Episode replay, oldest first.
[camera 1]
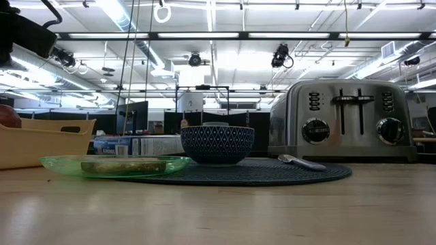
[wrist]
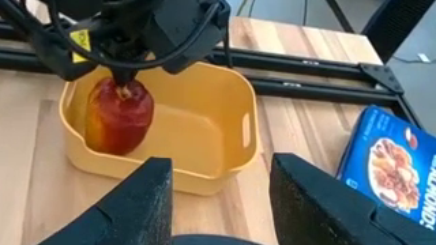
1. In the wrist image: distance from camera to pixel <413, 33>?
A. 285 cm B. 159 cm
A.
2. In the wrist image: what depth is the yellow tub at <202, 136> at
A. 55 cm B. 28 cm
A.
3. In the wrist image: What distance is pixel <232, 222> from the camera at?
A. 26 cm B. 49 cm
B.
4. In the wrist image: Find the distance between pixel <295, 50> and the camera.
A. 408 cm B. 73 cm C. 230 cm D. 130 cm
B.
